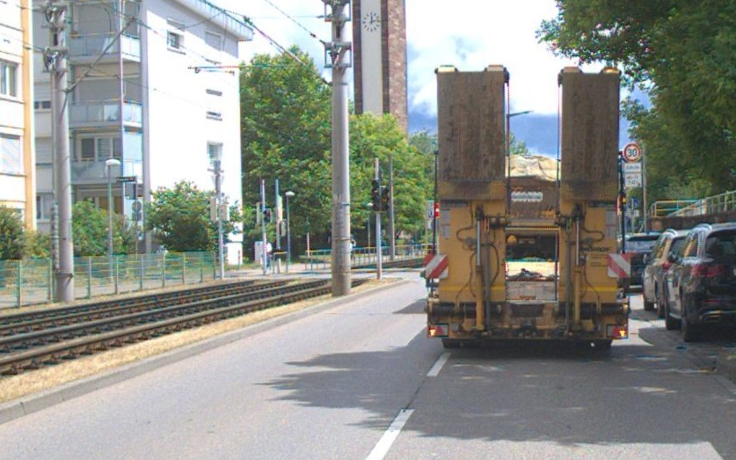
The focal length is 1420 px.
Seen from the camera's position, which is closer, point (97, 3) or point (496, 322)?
point (496, 322)

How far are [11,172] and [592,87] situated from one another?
1615 inches

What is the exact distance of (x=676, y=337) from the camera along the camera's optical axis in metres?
21.5

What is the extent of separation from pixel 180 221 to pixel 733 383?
5580 cm

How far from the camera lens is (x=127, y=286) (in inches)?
1739

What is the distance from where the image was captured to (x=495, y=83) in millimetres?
17110

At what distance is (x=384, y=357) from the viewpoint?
60.8 ft

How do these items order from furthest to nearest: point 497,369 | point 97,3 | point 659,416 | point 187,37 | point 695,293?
1. point 187,37
2. point 97,3
3. point 695,293
4. point 497,369
5. point 659,416

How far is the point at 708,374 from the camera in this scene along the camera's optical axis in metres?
15.6

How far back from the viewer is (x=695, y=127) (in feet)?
54.7

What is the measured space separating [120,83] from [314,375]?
5733 centimetres

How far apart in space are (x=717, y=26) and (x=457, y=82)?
4048 millimetres

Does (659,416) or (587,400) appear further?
(587,400)

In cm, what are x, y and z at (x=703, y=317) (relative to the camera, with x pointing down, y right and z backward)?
(117, 469, -1952)

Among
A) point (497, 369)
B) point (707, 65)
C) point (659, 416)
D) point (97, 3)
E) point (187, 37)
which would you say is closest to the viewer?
point (659, 416)

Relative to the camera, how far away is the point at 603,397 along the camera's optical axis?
13.7m

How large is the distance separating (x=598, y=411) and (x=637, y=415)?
1.53ft

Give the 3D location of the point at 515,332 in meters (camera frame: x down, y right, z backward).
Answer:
(1.21, 1.82, -17.38)

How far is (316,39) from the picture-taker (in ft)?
112

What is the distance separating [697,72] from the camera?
14715mm

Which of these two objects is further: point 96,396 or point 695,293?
point 695,293

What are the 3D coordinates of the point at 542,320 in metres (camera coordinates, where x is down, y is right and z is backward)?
(1.07, 2.15, -17.43)

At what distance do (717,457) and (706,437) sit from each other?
1.06 m
